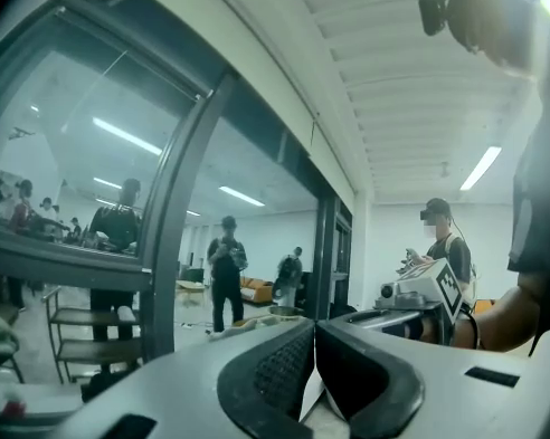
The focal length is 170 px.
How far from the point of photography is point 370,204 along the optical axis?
3064 mm

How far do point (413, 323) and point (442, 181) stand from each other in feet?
12.038

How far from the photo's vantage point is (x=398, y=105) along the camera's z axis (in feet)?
4.626

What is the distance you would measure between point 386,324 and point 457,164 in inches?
130.77

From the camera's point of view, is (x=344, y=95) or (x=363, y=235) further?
(x=363, y=235)

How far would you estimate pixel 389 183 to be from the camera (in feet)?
9.401

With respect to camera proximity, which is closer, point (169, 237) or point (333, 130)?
point (169, 237)

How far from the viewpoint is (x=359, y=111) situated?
1.681 metres

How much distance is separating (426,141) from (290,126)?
6.548 feet

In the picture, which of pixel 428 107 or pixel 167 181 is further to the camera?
pixel 428 107

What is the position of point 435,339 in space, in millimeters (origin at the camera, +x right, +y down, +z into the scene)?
(174, 132, 106)

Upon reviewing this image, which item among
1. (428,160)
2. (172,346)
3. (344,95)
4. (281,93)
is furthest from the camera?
(428,160)

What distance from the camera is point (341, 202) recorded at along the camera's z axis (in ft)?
7.325

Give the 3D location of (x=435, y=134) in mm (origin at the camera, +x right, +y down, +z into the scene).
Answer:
(1971, -1206, 1499)

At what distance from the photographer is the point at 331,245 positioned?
6.455 ft

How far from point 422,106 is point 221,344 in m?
2.405

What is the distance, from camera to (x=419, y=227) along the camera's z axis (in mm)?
2731

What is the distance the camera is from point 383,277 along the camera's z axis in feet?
9.233

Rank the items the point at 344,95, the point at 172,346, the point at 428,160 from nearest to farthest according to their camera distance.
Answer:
the point at 172,346, the point at 344,95, the point at 428,160

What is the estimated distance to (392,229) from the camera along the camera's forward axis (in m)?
3.041

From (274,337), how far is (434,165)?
330.2cm

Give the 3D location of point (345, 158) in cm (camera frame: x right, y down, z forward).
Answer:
(90.5, -84.2, 207.9)

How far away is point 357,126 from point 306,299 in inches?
89.85
